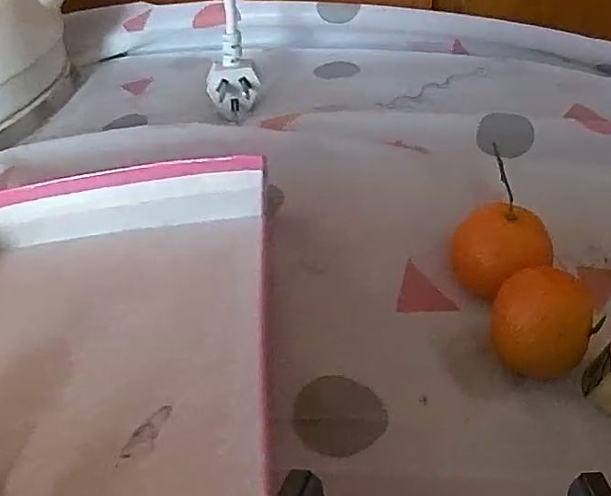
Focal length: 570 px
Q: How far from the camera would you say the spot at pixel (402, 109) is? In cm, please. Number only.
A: 33
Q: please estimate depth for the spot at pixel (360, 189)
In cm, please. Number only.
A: 26
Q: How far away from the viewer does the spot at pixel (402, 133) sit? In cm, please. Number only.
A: 29
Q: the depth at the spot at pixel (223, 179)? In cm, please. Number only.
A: 24
